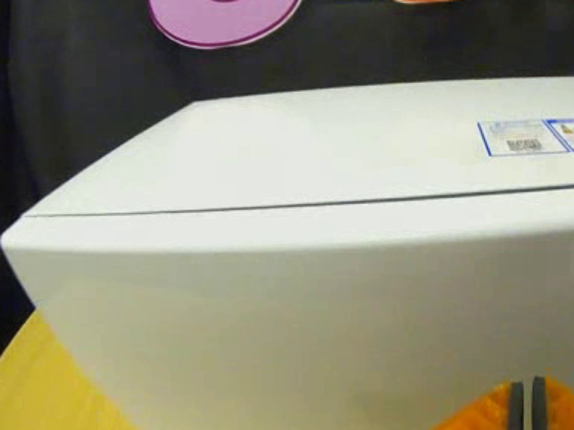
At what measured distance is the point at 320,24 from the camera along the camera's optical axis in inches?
21.73

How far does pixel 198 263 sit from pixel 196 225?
18mm

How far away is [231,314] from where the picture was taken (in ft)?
0.67

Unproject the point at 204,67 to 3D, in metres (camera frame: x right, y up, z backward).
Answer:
(-0.130, 0.218, -0.628)

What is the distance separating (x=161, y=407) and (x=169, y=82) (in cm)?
51.6

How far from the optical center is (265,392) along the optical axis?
23.1 cm

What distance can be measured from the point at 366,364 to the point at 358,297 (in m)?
0.04

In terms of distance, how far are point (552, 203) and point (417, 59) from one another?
0.44 metres

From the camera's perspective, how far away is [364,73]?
568 mm

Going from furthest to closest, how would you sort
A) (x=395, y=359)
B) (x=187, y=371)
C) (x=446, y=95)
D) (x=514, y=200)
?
1. (x=446, y=95)
2. (x=187, y=371)
3. (x=395, y=359)
4. (x=514, y=200)

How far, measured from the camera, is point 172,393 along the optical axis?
25.6cm

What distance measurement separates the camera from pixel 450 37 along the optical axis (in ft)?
1.68

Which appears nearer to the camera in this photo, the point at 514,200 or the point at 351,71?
the point at 514,200

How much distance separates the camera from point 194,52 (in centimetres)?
62.3

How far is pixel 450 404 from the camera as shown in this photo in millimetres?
209

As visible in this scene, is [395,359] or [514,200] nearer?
[514,200]

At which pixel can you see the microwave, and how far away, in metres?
[375, 285], 0.177 metres

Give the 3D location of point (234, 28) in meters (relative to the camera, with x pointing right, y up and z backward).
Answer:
(-0.091, 0.266, -0.589)
